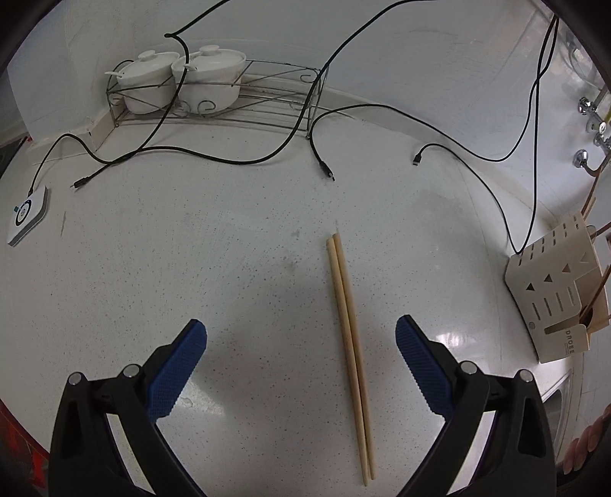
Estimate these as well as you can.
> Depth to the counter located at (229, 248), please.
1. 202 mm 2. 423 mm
1.
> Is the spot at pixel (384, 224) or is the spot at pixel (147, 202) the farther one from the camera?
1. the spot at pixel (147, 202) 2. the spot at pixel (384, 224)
2.
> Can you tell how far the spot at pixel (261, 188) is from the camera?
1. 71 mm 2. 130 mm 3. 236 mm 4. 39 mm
3.
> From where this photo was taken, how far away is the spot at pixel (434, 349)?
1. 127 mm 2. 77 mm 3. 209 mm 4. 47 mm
2.
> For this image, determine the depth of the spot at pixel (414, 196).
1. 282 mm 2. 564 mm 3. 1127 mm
1.
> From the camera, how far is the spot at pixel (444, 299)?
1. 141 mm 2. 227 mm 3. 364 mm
2.
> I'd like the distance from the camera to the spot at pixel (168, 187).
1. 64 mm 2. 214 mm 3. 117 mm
2.
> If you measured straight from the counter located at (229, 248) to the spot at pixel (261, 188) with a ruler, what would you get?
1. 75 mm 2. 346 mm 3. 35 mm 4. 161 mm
1.
